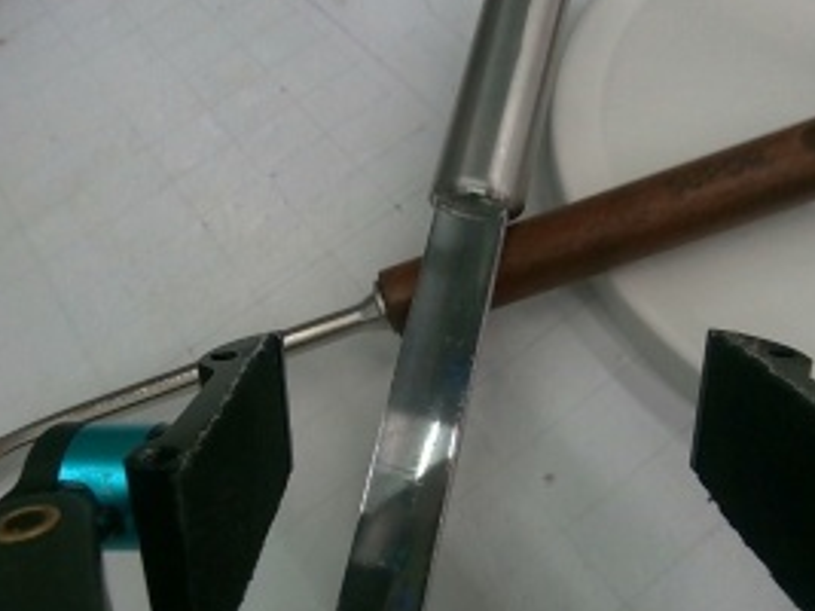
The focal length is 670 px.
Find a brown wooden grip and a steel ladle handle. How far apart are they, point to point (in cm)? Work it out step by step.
Brown wooden grip: pixel (676, 200), depth ≈ 14.4 cm
Steel ladle handle: pixel (331, 328), depth ≈ 15.4 cm
Difference in the image plane ≈ 8.1 cm
Depth difference = 15.4 − 14.4 = 1.0 cm
Straight-line distance = √(difference in the image plane² + depth difference²) = √(8.1² + 1.0²) = 8.2 cm
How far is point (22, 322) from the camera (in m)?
0.194
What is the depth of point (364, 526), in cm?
12.3
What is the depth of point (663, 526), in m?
0.142
